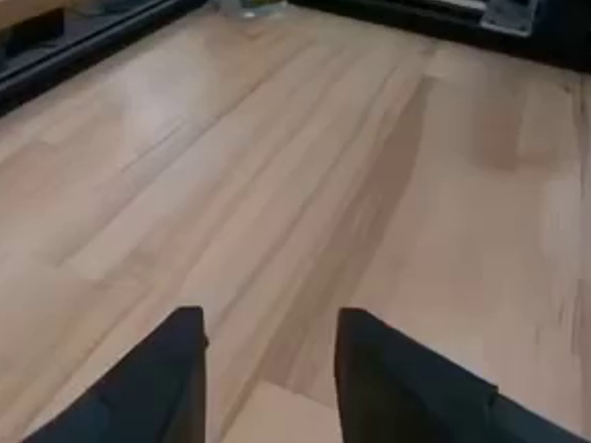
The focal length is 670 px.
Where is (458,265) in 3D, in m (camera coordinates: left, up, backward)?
(-0.092, -0.025, -0.391)

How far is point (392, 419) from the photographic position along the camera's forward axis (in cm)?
8.3

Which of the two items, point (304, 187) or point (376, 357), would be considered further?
point (304, 187)

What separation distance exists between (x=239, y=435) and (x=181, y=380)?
20.4 cm

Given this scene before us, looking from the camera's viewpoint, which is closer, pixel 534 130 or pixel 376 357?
pixel 376 357

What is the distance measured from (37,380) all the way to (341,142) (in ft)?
0.956

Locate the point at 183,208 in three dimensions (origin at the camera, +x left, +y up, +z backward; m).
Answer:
(0.068, 0.008, -0.395)

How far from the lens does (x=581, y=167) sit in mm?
518

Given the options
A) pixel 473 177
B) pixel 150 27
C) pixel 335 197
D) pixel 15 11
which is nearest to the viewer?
pixel 335 197

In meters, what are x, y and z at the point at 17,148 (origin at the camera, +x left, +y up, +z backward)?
(0.184, 0.048, -0.422)

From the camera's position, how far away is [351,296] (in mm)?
353

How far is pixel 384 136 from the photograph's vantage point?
51.4 cm

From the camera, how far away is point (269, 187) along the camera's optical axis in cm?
42.7

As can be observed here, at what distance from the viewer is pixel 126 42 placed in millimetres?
594

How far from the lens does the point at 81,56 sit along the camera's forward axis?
53.5 cm

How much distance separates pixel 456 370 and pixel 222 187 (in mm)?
343

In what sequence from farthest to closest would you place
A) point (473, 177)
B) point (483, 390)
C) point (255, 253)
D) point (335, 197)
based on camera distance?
point (473, 177)
point (335, 197)
point (255, 253)
point (483, 390)

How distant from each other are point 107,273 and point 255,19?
44.0 centimetres

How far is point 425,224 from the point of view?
0.421m

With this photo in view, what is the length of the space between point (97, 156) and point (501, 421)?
392 millimetres

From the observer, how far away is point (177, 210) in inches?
15.44

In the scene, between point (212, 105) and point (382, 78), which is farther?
point (382, 78)

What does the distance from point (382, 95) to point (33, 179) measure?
30.8 centimetres
